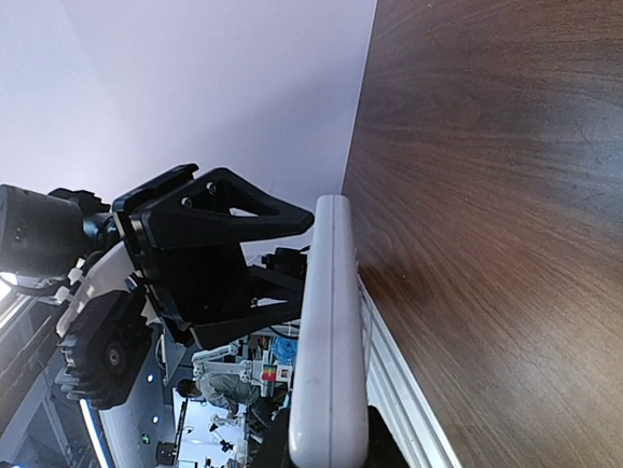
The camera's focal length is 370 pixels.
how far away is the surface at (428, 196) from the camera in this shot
37.5 cm
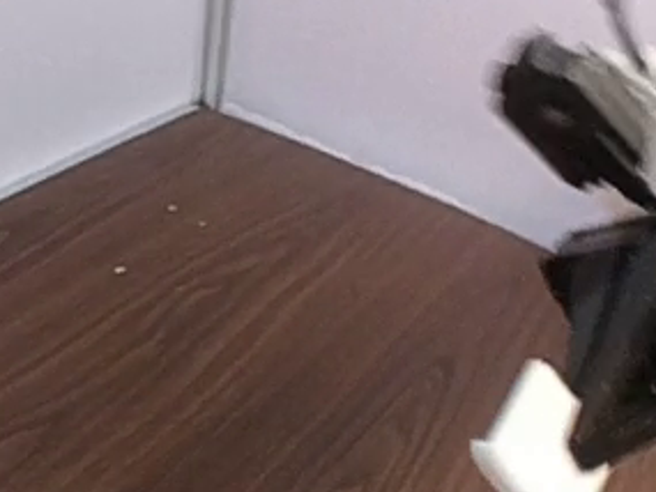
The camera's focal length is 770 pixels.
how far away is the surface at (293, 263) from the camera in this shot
67.3 cm
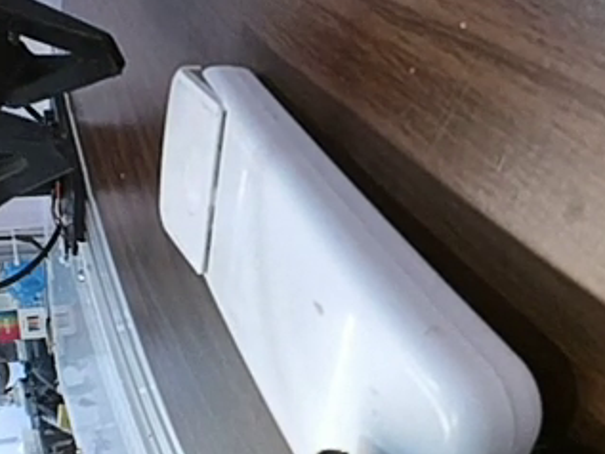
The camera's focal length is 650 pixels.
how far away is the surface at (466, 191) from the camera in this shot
10.4 cm
